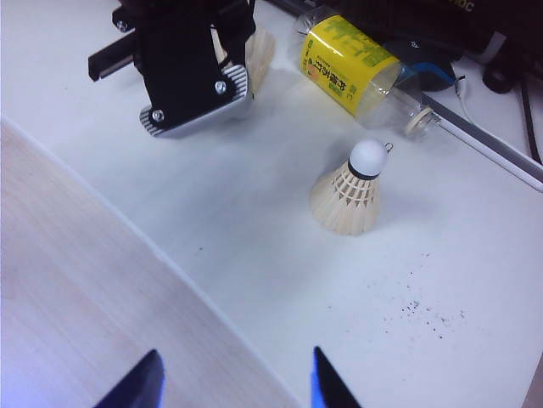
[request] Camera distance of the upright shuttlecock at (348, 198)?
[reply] ~30.9 centimetres
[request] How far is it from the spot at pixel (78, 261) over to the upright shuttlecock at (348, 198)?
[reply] ~24.8 centimetres
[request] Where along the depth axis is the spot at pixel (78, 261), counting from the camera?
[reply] ~35.2 centimetres
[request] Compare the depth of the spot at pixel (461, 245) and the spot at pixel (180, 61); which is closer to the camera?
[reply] The spot at pixel (180, 61)
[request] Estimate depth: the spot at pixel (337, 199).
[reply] ~31.5 centimetres
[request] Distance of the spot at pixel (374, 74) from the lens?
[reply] ~35.8 centimetres
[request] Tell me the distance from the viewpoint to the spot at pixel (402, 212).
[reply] ~35.1 centimetres
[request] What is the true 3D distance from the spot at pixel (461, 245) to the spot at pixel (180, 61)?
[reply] ~27.4 centimetres
